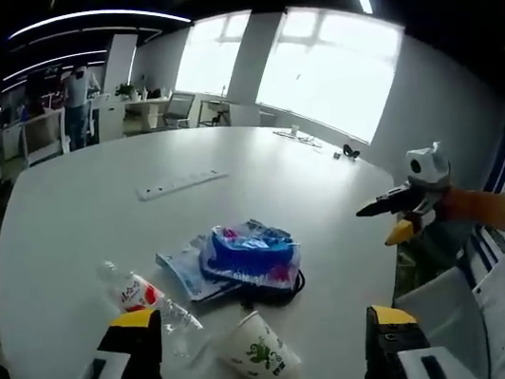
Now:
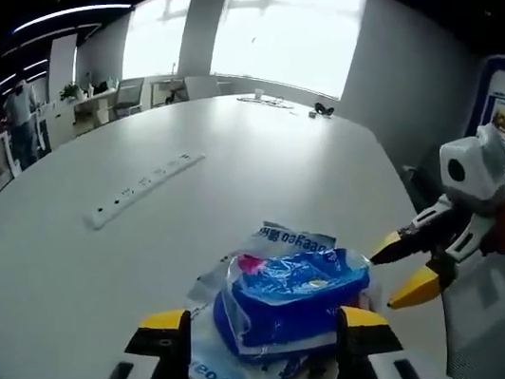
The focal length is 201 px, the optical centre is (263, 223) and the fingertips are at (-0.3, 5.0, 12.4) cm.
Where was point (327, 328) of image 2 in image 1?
[260, 273]
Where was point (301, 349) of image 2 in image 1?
[239, 279]
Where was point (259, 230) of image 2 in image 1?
[245, 222]
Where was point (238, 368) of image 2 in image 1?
[200, 278]
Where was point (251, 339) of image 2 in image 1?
[213, 264]
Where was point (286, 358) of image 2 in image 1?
[228, 280]
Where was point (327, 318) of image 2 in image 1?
[263, 268]
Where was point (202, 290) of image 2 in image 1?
[199, 242]
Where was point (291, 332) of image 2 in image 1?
[237, 269]
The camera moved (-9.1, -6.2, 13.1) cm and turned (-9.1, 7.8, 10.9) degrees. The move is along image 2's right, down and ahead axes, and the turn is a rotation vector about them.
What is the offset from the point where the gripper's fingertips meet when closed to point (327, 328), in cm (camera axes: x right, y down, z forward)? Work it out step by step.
Same point in image 1: (260, 273)
Lens distortion: too large to triangulate
Depth ≈ 15.5 cm
Right of the camera ≈ 5.6 cm
Down from the camera ≈ 9.4 cm
From the fingertips = (right, down, depth) - fingertips = (5.6, 9.4, 15.5) - (-0.3, 5.0, 12.4) = (5.9, 4.4, 3.1) cm
Would closing now pinch that exact spot? no
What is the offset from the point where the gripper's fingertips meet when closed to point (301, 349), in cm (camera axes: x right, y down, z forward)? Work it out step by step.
Same point in image 1: (239, 279)
Lens distortion: too large to triangulate
Depth ≈ 14.2 cm
Right of the camera ≈ 3.1 cm
Down from the camera ≈ 10.5 cm
From the fingertips = (right, down, depth) - fingertips = (3.1, 10.5, 14.2) - (-0.3, 5.0, 12.4) = (3.4, 5.5, 1.8) cm
Would closing now pinch that exact spot? no
